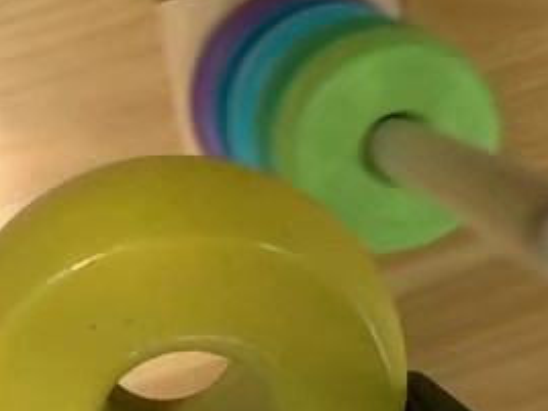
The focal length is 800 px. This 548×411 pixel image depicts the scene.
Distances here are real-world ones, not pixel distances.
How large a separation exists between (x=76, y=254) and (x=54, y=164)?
0.231 metres

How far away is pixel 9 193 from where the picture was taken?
28.8cm

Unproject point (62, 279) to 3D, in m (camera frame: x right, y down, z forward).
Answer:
(-0.018, 0.006, 0.068)

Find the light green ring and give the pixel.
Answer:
(334, 146)

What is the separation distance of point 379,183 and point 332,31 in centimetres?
4.2

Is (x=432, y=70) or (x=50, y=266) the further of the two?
(x=432, y=70)

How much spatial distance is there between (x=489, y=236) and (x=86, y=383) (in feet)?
0.284

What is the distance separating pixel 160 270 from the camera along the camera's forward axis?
6.9 cm

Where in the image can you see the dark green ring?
[281, 105]

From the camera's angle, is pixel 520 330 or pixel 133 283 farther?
pixel 520 330

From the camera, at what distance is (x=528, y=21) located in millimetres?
316

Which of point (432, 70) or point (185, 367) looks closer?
point (432, 70)

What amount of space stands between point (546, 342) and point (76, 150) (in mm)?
212

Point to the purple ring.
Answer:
[213, 64]

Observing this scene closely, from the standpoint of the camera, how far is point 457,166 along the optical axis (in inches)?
6.05

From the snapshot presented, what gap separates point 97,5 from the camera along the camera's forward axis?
0.909 feet

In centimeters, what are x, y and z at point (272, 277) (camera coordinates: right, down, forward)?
(0.0, 0.6, 7.3)

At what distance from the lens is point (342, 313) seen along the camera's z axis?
77 millimetres

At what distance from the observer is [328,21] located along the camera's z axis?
213 millimetres

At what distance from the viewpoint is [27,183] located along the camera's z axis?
28.9 centimetres
